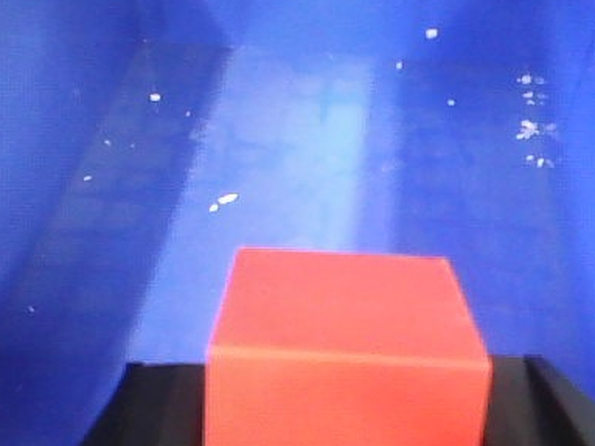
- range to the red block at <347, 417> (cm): 9
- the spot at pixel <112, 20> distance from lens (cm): 56
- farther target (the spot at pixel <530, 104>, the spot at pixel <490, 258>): spot at pixel <530, 104>
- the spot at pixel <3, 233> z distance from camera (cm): 43
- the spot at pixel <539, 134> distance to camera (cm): 53
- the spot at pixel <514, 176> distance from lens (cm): 50
